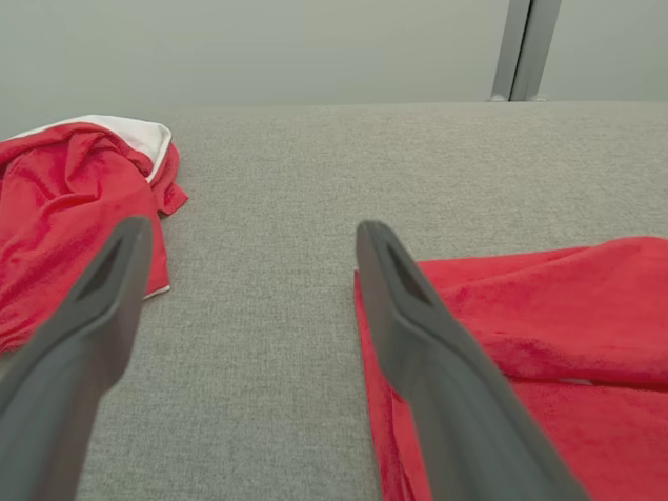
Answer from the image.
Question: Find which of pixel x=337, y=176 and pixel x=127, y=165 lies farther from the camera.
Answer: pixel x=337, y=176

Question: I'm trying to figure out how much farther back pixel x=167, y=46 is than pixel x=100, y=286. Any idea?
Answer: 0.708 m

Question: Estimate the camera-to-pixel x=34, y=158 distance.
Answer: 0.304 m

